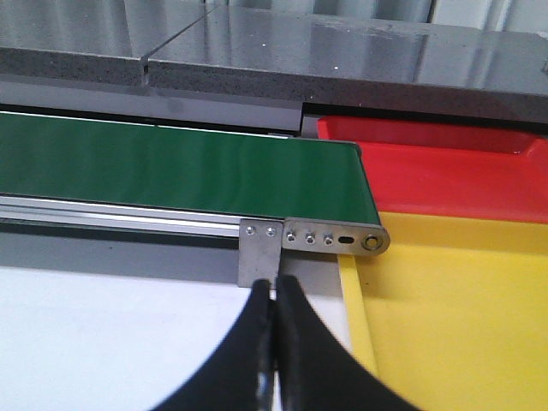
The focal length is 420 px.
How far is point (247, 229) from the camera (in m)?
0.321
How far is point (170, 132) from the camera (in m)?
0.439
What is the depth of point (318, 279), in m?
0.365
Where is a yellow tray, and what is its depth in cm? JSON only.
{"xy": [448, 308], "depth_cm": 34.3}
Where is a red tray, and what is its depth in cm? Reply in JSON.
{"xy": [434, 169], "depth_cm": 56.0}
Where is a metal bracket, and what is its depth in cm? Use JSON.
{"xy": [259, 235], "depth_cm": 32.4}
